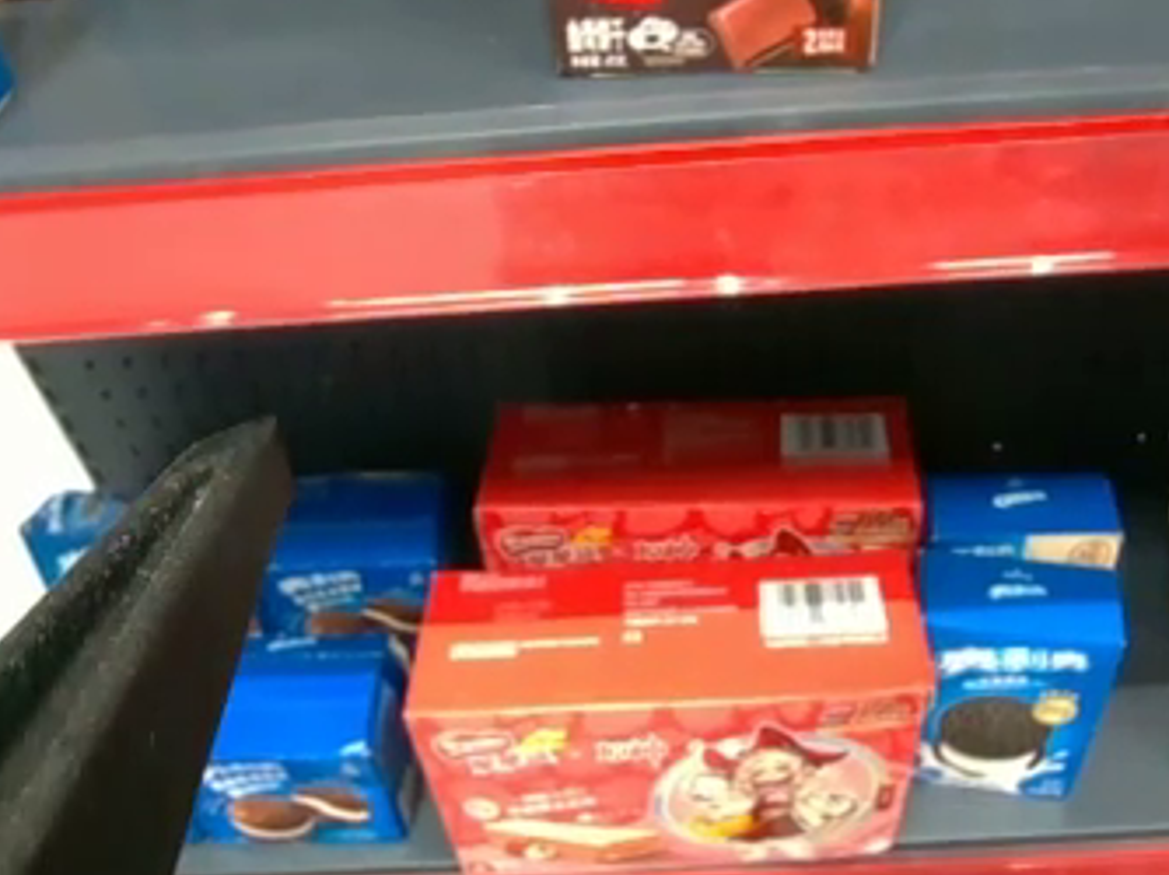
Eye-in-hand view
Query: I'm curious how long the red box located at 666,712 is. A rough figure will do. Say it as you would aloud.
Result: Twenty-two centimetres
